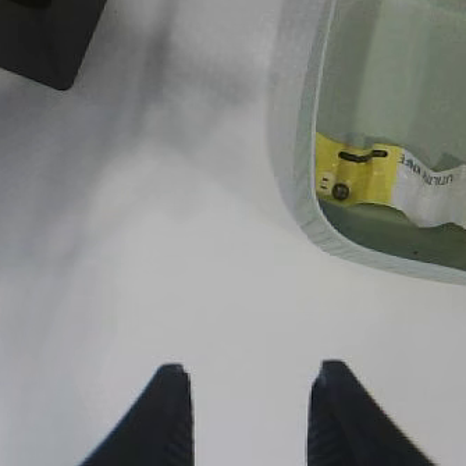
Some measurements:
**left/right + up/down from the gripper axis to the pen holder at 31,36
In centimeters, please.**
left by 10.3 centimeters, up by 2.3 centimeters

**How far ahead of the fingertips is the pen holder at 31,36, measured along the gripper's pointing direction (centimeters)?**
approximately 25.6 centimeters

